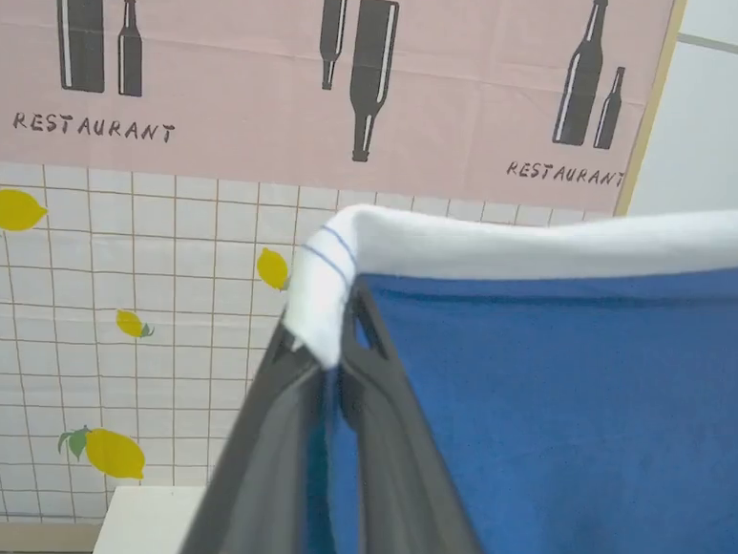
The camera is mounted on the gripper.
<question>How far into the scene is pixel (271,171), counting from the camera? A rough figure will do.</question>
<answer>54cm.</answer>
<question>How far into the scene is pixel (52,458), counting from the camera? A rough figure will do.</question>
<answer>61cm.</answer>
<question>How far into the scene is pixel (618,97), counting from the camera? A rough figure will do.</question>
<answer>62cm.</answer>
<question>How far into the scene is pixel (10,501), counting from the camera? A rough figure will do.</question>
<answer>62cm.</answer>
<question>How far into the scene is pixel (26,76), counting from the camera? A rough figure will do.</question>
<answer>44cm.</answer>
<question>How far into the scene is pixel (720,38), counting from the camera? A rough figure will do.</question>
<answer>84cm.</answer>
